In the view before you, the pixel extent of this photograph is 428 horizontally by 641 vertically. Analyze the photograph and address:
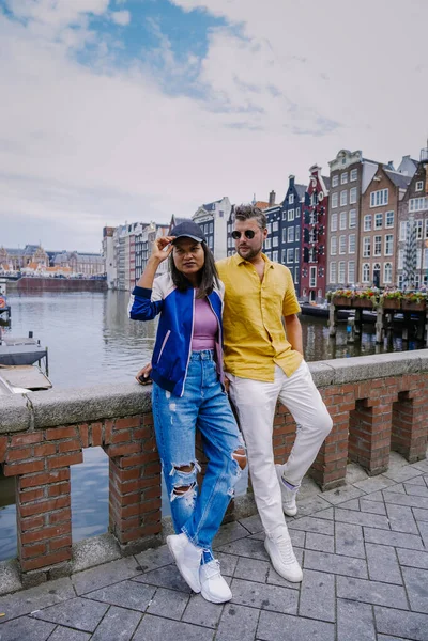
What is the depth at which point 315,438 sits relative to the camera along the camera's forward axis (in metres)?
2.84

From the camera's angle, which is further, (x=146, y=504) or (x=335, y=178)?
(x=335, y=178)

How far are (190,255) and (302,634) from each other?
189 centimetres

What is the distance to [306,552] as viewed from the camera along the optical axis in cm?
271

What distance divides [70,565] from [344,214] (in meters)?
52.0

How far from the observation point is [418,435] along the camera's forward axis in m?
4.04

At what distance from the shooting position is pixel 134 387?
269 centimetres

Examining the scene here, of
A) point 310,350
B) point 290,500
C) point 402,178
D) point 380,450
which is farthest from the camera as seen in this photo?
point 402,178

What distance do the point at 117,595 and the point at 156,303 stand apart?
1.48 metres

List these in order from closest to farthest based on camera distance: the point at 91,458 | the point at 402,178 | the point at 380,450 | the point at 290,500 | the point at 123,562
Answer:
the point at 123,562 < the point at 290,500 < the point at 380,450 < the point at 91,458 < the point at 402,178

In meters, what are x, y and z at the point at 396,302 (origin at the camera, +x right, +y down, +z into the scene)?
(11.26, -1.09, 28.48)

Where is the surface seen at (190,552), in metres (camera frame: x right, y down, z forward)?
(-0.12, 1.19, 2.36)

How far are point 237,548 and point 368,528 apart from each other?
34.9 inches

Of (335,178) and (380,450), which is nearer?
(380,450)

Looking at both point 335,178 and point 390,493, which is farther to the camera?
point 335,178

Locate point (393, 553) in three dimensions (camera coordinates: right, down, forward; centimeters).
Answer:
(105, 137, 270)

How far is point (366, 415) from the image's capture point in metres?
3.73

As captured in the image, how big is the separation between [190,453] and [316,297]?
53.7m

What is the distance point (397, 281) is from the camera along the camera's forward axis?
44438 millimetres

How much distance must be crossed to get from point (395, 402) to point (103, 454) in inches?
306

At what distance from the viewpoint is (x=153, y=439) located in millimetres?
2701

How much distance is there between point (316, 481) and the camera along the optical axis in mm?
3584

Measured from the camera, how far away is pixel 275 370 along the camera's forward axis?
2768 mm
